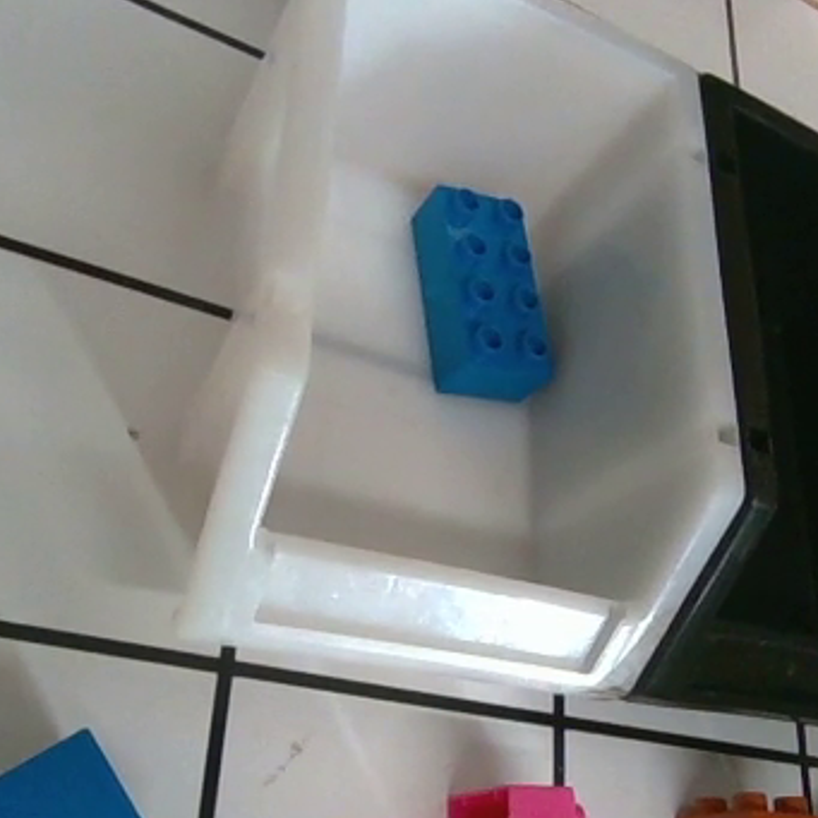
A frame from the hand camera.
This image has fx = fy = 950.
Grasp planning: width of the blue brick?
Approximately 1.5 inches.
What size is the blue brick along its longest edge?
Approximately 2.6 inches.
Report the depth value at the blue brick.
Approximately 11.3 inches.
